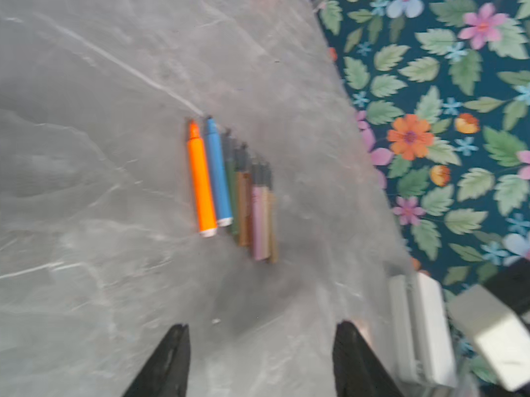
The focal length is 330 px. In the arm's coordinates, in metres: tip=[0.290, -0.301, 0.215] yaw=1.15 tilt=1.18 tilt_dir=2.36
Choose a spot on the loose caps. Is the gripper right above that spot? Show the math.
Loose caps: pixel (217, 322)
Where the gripper would land: (60, 369)
Gap right in the picture: about 0.125 m
Gap up in the picture: about 0.038 m
Picture right, in the arm's axes = (cos(yaw), sin(yaw)) = (cos(1.15), sin(1.15)) = (0.408, 0.913)
Picture up, in the arm's axes = (-sin(yaw), cos(yaw)) = (-0.913, 0.408)
Move = gap right * picture right + gap up * picture up = 0.125 * (0.408, 0.913) + 0.038 * (-0.913, 0.408) = (0.016, 0.130) m
Target = tip + move = (0.290, -0.301) + (0.016, 0.130) = (0.306, -0.171) m
Distance to move = sqrt(0.016^2 + 0.130^2) = 0.131 m
Lined up (within 0.02 m)? 0.131 >= 0.02, so no
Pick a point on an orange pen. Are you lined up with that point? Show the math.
Orange pen: pixel (201, 183)
Where the gripper would land: (60, 369)
Gap right in the picture: about 0.082 m
Gap up in the picture: about 0.156 m
Picture right, in the arm's axes = (cos(yaw), sin(yaw)) = (cos(1.15), sin(1.15)) = (0.408, 0.913)
Picture up, in the arm's axes = (-sin(yaw), cos(yaw)) = (-0.913, 0.408)
Move = gap right * picture right + gap up * picture up = 0.082 * (0.408, 0.913) + 0.156 * (-0.913, 0.408) = (-0.109, 0.139) m
Target = tip + move = (0.290, -0.301) + (-0.109, 0.139) = (0.181, -0.162) m
Distance to move = sqrt((-0.109)^2 + 0.139^2) = 0.177 m
Lined up (within 0.02 m)? 0.177 >= 0.02, so no
